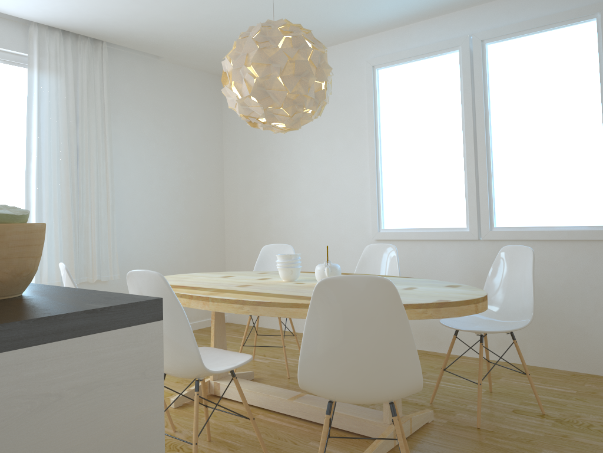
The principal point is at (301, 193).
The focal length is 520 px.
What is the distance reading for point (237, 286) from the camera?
9.53 feet

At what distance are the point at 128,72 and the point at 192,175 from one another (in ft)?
3.89

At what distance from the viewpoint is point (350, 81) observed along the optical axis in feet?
15.6

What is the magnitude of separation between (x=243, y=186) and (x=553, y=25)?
10.6ft

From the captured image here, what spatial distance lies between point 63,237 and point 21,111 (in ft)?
3.48

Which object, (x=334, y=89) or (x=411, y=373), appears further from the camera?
(x=334, y=89)

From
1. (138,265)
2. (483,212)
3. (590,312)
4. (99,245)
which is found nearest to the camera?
(590,312)

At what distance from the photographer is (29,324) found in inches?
29.8

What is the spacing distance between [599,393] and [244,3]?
11.5 ft

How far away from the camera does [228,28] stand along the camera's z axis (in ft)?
14.3

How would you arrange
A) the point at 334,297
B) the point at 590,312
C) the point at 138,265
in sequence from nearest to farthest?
the point at 334,297, the point at 590,312, the point at 138,265

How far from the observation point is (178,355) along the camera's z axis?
2.10m

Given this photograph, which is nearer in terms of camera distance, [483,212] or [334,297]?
[334,297]

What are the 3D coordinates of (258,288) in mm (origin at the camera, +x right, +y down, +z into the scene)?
(-230, 506, 2775)

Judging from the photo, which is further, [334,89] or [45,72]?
[334,89]

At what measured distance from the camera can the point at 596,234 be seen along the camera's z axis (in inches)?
136

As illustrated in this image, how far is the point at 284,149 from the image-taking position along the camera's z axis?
5221 mm

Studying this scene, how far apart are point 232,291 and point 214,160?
3128mm

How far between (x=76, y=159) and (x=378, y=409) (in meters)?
3.07

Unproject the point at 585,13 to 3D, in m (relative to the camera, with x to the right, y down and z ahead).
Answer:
(1.92, -1.22, 3.53)

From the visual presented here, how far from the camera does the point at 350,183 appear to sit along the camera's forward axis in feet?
15.5

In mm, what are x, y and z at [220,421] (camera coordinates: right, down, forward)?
(-442, 1243, 2848)

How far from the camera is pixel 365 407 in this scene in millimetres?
3001
